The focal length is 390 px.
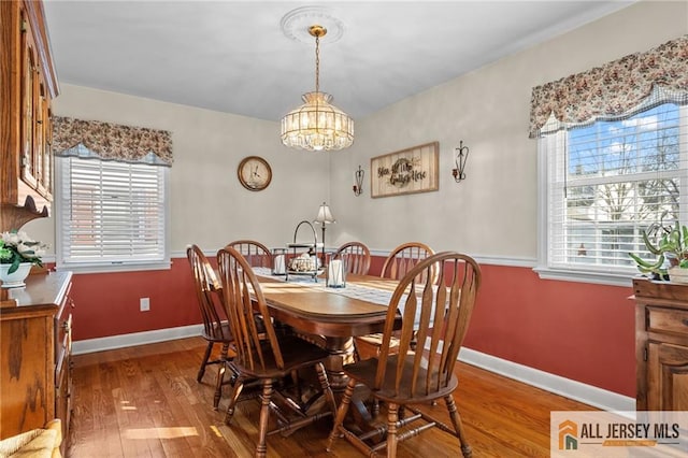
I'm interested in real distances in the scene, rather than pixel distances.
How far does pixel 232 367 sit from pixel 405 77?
2651mm

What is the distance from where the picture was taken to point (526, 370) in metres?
2.79

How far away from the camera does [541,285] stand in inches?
107

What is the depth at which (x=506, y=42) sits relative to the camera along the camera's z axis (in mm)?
2725

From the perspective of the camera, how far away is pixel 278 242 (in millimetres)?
4590

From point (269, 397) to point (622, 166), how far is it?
95.7 inches

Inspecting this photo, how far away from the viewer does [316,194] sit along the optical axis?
4898 mm

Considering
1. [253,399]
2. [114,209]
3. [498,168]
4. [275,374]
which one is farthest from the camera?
[114,209]

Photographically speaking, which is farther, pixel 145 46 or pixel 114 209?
pixel 114 209

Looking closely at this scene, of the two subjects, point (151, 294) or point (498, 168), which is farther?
point (151, 294)

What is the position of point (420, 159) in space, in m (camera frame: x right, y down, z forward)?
(0.73, -0.66, 3.68)

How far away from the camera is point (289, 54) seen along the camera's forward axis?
9.43 ft

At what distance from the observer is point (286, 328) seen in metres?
2.79

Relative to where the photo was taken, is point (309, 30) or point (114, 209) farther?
point (114, 209)

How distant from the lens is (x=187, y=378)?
285 cm

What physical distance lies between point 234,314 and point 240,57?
6.61 feet

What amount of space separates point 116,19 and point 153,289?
238 centimetres

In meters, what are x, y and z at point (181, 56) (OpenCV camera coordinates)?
(-1.21, -1.29, 2.89)

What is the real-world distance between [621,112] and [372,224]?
250cm

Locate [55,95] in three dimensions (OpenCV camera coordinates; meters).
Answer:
(-2.13, -0.99, 2.86)

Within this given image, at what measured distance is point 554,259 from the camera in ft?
8.79

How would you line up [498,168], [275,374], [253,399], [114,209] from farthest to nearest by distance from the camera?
[114,209] → [498,168] → [253,399] → [275,374]

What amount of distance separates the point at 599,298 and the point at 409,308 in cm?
159
